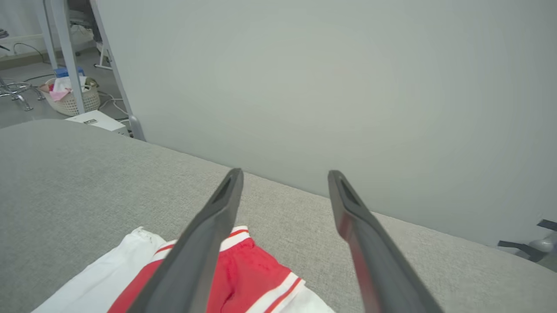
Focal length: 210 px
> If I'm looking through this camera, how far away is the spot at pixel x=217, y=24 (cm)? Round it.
43
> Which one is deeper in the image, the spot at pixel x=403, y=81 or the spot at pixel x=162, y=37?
spot at pixel x=162, y=37
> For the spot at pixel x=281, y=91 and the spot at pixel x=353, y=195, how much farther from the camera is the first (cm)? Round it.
38
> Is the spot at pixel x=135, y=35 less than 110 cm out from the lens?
yes
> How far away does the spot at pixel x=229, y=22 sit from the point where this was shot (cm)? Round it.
42
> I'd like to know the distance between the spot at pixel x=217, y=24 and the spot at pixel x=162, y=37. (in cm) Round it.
17
